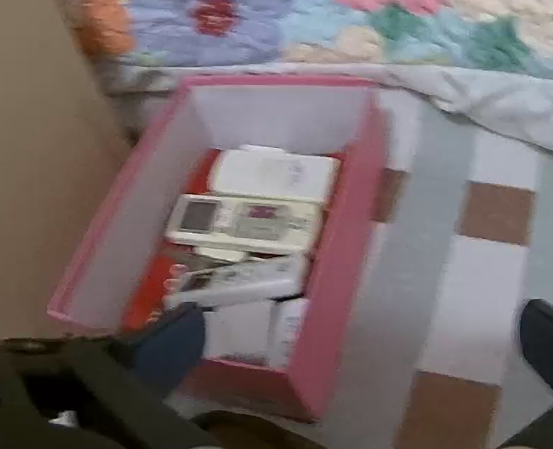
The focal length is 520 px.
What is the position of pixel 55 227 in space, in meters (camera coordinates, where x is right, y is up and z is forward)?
(-0.216, -0.006, 0.484)

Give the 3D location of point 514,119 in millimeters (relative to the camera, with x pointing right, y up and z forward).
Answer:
(226, 100, 462)

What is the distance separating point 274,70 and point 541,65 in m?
0.265

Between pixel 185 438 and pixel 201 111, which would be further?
pixel 201 111

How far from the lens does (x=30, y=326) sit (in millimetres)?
469

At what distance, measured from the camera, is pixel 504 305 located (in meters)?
0.416

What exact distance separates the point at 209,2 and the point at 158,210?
0.702 ft

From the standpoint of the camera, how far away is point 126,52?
0.522 metres

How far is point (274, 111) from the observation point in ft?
1.751

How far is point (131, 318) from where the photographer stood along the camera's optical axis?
0.479 meters

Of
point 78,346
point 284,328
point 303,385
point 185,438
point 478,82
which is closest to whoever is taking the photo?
point 185,438

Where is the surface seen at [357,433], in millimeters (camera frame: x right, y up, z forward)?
(58, -163, 386)

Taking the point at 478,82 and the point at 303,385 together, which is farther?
the point at 478,82

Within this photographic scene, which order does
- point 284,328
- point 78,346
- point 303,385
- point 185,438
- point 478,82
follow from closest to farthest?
point 185,438 < point 78,346 < point 303,385 < point 284,328 < point 478,82

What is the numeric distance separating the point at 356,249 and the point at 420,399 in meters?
0.137

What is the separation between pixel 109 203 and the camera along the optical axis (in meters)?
0.455

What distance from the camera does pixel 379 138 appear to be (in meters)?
0.496

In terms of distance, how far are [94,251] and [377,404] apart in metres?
0.264

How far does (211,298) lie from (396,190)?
213 millimetres

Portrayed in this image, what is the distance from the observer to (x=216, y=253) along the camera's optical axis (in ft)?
1.635

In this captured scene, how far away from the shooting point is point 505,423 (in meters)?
0.357

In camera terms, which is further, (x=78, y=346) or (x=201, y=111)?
(x=201, y=111)

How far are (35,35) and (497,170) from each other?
1.521 feet
